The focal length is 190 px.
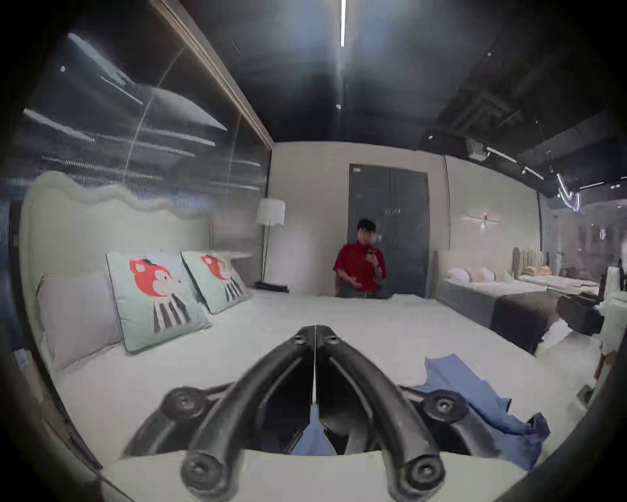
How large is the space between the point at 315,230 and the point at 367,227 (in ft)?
3.91

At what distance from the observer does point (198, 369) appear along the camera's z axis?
41.5cm

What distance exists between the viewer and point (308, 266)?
2.96 m

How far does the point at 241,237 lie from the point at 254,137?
60.20 inches

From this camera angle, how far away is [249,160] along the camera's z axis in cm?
230.4

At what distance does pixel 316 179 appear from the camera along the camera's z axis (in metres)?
2.98

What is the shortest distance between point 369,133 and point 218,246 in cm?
279.4

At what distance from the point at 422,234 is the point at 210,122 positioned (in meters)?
3.34

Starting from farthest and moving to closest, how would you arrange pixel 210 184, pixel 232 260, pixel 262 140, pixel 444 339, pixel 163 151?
pixel 262 140 > pixel 232 260 > pixel 210 184 > pixel 163 151 > pixel 444 339

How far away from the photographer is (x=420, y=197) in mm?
2792

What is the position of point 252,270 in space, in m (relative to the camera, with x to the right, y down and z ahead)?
(-0.875, 0.262, 2.560)

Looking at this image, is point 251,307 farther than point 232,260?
No

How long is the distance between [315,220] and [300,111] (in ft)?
7.46

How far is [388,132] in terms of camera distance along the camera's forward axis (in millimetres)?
2439

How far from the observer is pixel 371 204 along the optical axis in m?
2.90

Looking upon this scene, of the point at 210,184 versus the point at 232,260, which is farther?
the point at 232,260

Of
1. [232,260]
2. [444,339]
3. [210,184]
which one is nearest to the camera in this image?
[444,339]

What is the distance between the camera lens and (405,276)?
286.1cm

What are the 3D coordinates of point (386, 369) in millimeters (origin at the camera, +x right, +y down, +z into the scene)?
(235, 381, 498)

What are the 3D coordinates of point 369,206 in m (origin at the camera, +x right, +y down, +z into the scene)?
(0.915, -0.749, 2.905)

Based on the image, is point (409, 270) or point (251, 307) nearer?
point (251, 307)

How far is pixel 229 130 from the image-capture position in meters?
1.69

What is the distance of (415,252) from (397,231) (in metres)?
0.48
